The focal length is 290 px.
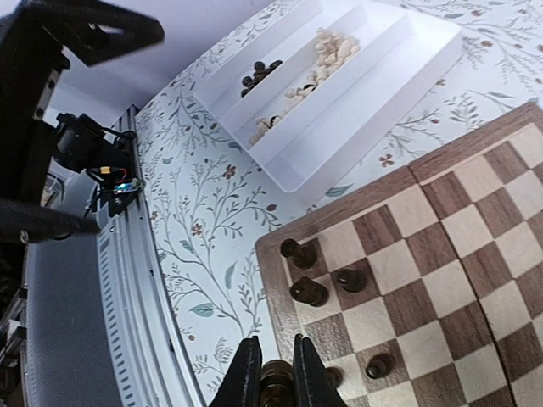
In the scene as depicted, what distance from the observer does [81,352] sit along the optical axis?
1.094ft

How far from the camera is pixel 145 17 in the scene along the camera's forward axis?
11.4cm

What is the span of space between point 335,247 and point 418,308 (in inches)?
2.99

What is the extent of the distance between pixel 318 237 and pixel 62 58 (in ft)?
0.742

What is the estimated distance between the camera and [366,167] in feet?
0.834

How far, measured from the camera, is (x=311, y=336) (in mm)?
189

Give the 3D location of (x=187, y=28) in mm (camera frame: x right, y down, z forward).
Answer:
(-181, -370, 524)

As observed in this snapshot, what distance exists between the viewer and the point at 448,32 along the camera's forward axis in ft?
0.800

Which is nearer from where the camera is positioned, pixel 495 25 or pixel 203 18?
pixel 495 25

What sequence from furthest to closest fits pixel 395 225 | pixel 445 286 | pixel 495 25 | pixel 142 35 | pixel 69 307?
pixel 69 307 → pixel 495 25 → pixel 395 225 → pixel 445 286 → pixel 142 35

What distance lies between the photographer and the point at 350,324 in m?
0.180

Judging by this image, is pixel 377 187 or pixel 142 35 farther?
pixel 377 187

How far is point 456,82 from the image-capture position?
0.243m

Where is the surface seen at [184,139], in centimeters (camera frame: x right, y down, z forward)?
(-13.4, -9.4, 41.9)

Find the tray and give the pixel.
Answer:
(382,94)

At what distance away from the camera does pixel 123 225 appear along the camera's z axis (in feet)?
1.322

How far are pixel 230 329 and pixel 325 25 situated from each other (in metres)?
0.431

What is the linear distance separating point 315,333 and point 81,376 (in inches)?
14.87
